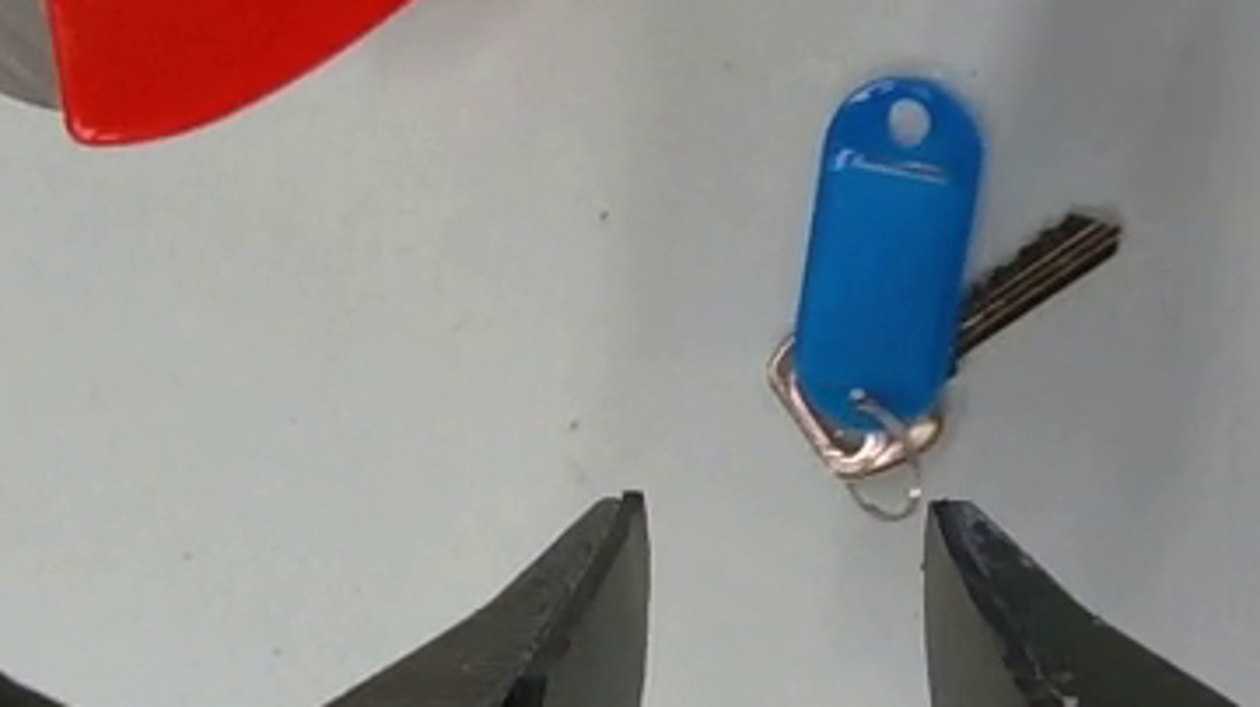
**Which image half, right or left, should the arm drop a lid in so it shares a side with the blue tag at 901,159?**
right

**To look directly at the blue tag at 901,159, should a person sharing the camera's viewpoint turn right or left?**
right

